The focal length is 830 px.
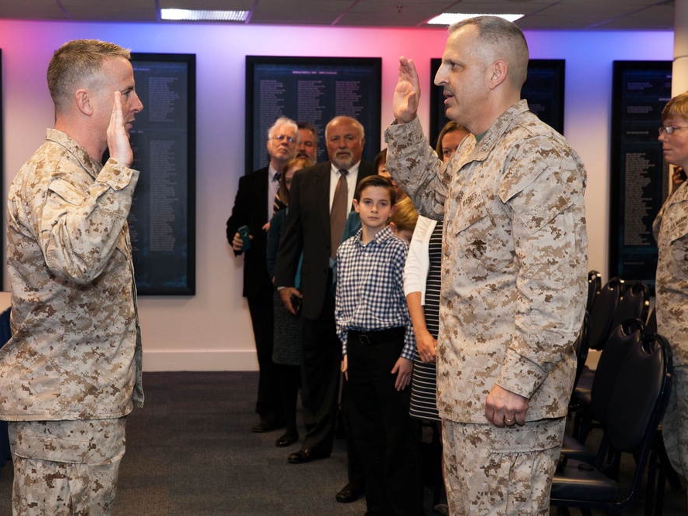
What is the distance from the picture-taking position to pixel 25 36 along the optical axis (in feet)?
22.3

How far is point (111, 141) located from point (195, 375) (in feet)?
17.6

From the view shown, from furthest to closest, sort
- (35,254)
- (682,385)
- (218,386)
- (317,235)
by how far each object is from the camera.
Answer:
1. (218,386)
2. (317,235)
3. (682,385)
4. (35,254)

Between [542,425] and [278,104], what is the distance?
545cm

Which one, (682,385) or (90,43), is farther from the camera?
(682,385)

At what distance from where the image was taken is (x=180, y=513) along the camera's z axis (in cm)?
385

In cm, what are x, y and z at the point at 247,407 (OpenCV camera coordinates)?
(-69, 107, 595)

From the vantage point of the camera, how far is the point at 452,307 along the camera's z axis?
6.70 ft

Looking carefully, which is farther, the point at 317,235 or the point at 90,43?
the point at 317,235

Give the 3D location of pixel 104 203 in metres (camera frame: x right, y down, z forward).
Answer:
(-0.51, -0.12, 1.78)

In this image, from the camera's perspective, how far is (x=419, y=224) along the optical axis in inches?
135

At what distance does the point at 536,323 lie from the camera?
1832 mm

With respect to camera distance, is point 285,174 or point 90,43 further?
point 285,174

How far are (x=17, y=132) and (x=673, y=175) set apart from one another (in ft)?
16.7

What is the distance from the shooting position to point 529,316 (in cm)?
184

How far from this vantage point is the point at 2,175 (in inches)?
268

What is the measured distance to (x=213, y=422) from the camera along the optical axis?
552 cm

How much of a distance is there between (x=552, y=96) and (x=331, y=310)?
381 centimetres

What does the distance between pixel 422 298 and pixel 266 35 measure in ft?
14.2

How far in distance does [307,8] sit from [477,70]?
170 inches

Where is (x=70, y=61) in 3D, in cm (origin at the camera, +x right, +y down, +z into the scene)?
(-66, -48, 200)

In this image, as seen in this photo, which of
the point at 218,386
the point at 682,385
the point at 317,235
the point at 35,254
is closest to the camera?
the point at 35,254

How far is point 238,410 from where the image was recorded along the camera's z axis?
19.2 ft
